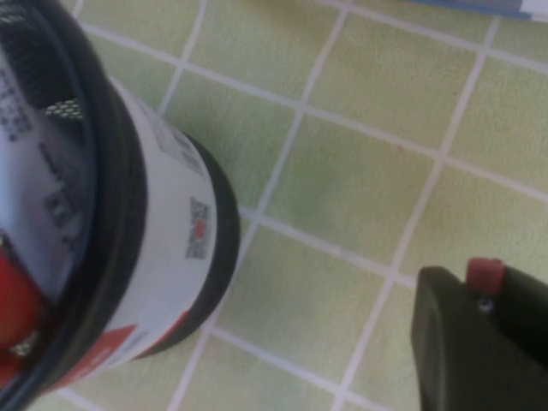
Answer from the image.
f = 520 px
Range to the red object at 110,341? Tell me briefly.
About 4.2 inches.

